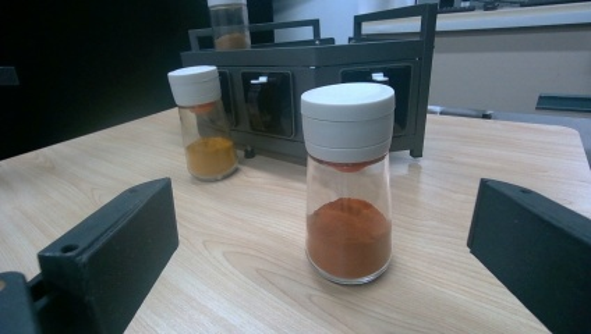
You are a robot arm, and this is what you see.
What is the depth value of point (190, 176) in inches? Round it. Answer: 18
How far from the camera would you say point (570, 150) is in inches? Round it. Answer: 17
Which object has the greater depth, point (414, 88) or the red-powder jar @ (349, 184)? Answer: point (414, 88)
